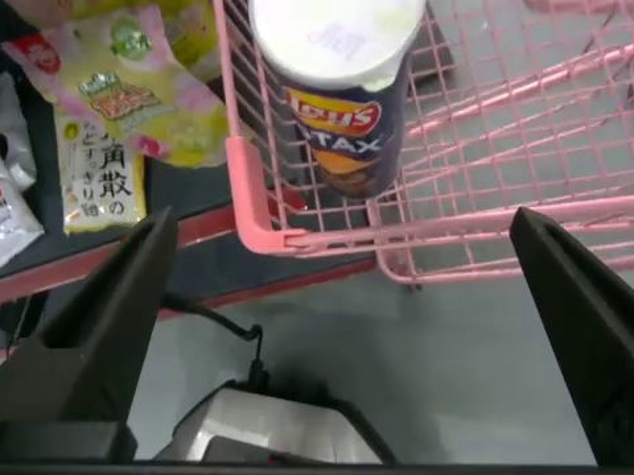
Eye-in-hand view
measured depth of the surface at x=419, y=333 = 92cm
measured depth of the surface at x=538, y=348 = 85cm
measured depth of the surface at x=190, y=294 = 98cm
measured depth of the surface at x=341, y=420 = 71cm
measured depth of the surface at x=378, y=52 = 16cm
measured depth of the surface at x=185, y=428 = 81cm
